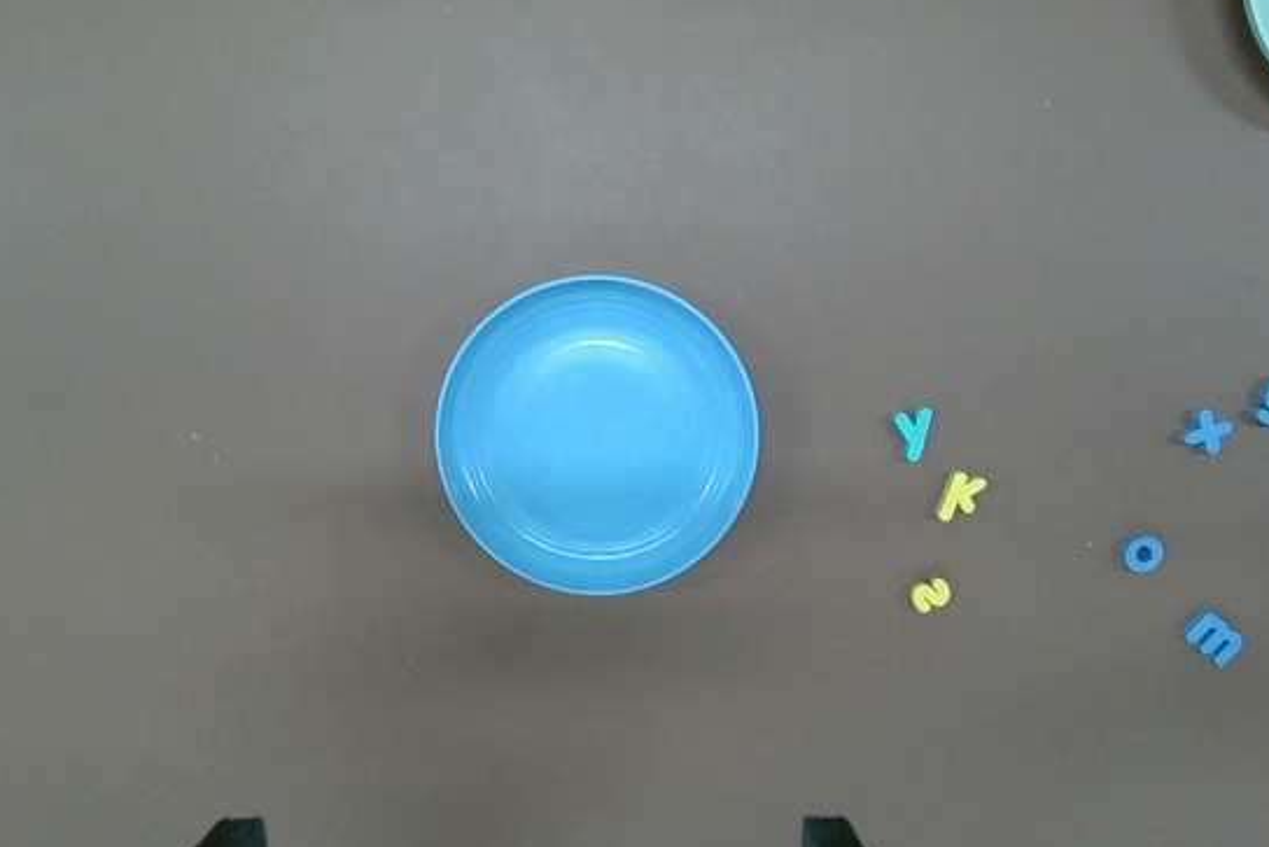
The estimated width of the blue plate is 0.198 m.
